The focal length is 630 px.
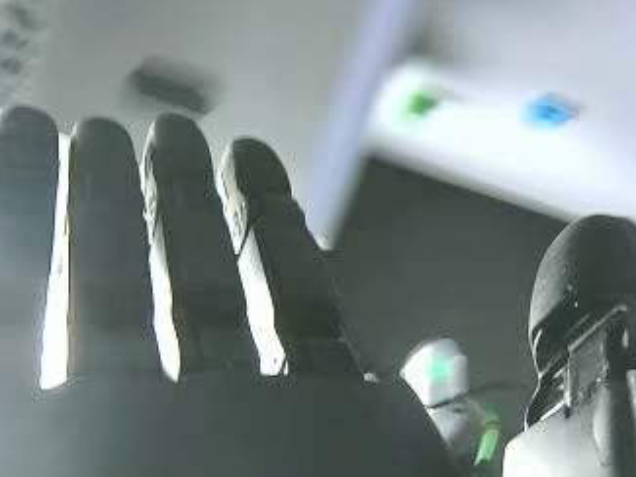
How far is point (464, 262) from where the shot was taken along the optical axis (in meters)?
0.987

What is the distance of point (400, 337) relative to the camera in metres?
0.995

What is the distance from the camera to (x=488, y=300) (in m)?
0.977

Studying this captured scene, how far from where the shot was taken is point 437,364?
0.432 meters

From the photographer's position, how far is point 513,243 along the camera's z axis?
97.7 cm

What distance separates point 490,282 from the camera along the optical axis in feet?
3.211
